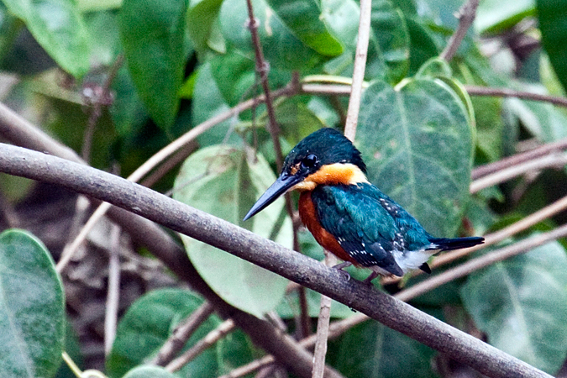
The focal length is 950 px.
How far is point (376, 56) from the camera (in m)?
0.449
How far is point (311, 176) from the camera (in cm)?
40.1
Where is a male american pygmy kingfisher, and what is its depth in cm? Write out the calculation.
Location: (354, 208)
Edge pixels: (286, 160), (429, 269)
Size in pixels = √((429 − 286)² + (269 − 160)²) = 180 px
Physical size ≈ 7.4 cm
Distance = focal length × physical size / size in pixels = 950 × 7.4 / 180 = 39.1 cm
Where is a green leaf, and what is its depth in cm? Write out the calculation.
Location: (230, 202)
Edge pixels: (213, 145), (257, 315)
Size in pixels = √((257 − 213)² + (315 − 145)²) = 176 px
Physical size ≈ 7.9 cm
Distance = focal length × physical size / size in pixels = 950 × 7.9 / 176 = 42.6 cm
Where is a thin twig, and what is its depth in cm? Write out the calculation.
Location: (159, 160)
Edge pixels: (56, 266), (290, 86)
Size in pixels = √((290 − 56)² + (266 − 86)²) = 295 px
Physical size ≈ 13.7 cm
Distance = focal length × physical size / size in pixels = 950 × 13.7 / 295 = 44.1 cm
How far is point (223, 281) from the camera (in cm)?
40.5
